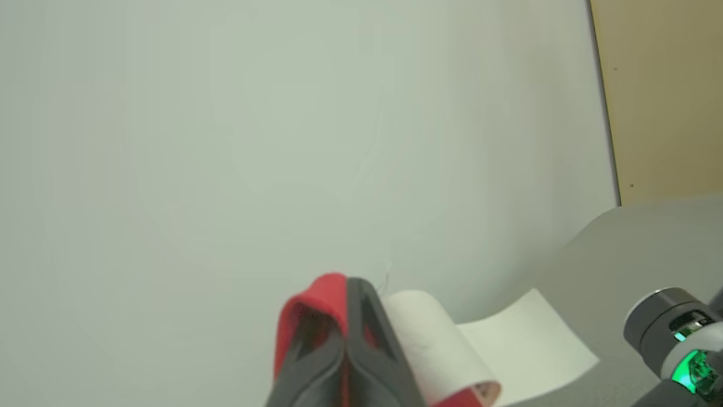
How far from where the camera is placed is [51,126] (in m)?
0.418

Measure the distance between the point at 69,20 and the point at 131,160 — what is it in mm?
141

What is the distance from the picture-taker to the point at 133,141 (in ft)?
1.534

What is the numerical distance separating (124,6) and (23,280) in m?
0.291

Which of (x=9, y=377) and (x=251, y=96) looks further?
(x=251, y=96)

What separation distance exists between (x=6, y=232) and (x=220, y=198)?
209 millimetres

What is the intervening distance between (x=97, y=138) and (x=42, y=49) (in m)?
0.090

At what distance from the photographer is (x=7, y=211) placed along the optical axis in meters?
0.385

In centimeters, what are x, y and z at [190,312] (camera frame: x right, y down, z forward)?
(-19.0, 12.1, 48.4)

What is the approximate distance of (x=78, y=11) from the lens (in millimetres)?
444

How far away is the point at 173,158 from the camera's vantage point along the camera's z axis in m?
0.494

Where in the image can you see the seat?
(684, 232)

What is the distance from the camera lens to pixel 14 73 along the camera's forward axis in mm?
403

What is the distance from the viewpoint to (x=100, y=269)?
43.0 cm

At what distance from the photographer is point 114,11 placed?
0.468 meters

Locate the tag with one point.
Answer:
(489, 352)

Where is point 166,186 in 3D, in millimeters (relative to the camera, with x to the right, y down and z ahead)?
(-211, -18, 485)
